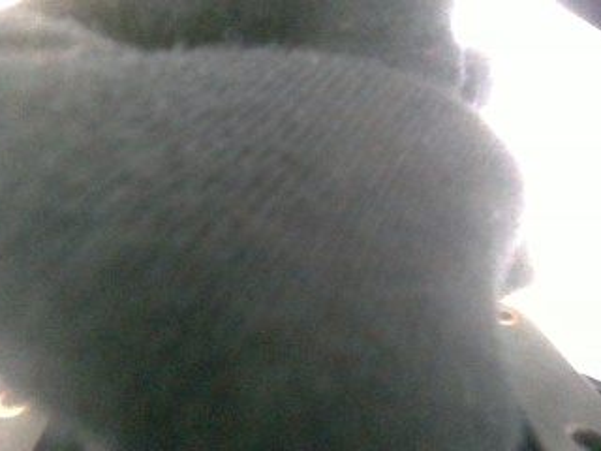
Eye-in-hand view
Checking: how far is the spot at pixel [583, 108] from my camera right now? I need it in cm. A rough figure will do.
32cm

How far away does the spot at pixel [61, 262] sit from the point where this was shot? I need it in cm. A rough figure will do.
5cm

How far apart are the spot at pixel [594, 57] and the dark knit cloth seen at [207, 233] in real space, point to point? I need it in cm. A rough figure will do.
45cm

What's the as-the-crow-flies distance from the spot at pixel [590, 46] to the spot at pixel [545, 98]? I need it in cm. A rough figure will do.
12cm

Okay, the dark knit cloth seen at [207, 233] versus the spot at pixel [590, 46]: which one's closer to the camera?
the dark knit cloth seen at [207, 233]

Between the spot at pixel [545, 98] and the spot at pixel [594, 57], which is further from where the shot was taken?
the spot at pixel [594, 57]

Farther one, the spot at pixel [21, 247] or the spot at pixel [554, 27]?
the spot at pixel [554, 27]

